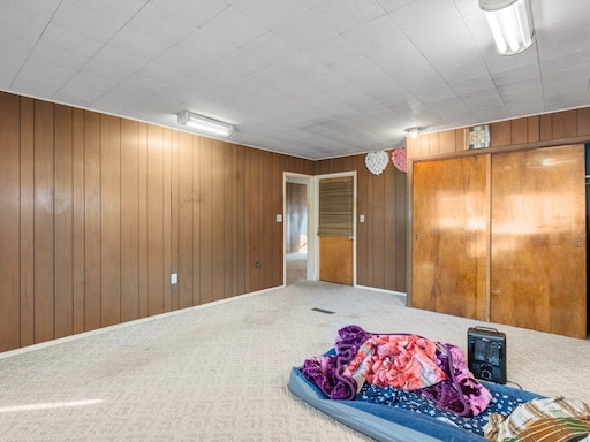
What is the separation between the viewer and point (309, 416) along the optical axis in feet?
6.91

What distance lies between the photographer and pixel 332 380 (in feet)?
7.69

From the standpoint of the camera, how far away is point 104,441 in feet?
6.07

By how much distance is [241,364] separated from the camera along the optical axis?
2833mm

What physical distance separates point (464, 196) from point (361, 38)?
286 cm

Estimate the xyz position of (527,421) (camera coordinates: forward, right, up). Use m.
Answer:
(1.69, 1.19, -1.03)

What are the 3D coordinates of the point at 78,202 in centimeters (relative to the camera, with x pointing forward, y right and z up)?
(340, -230, 20)

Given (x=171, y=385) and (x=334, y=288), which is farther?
(x=334, y=288)

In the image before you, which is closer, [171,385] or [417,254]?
[171,385]

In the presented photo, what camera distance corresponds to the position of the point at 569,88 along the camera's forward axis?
296 cm

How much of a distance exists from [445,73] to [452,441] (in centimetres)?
255

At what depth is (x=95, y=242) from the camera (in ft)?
11.6

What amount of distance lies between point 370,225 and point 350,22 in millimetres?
4174

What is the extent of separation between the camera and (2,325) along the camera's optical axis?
292 cm

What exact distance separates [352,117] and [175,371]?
10.4 ft

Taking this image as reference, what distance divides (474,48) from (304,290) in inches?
170

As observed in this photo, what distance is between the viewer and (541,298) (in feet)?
12.2

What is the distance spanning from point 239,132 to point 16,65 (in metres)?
2.43

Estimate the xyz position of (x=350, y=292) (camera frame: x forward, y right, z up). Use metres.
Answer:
(5.51, 0.94, -1.22)

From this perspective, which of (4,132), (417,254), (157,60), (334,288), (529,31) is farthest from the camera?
(334,288)

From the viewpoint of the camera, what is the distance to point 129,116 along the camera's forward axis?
3749 millimetres

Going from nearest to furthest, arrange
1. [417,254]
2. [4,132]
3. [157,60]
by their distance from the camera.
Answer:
[157,60] → [4,132] → [417,254]

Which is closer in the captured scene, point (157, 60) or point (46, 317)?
point (157, 60)
